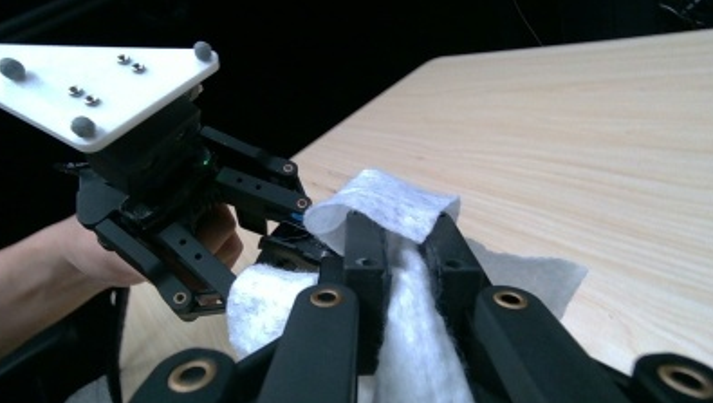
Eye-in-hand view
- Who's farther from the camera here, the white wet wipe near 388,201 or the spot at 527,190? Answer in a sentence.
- The spot at 527,190 is more distant.
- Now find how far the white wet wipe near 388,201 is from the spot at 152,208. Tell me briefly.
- About 4.7 inches apart.
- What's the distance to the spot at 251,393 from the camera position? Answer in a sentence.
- Its depth is about 2.5 inches.
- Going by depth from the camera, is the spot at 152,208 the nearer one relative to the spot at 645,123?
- yes
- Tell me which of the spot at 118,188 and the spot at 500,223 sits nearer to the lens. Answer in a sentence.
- I'd say the spot at 118,188.
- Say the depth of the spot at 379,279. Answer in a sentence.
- I'd say 3.0 inches.
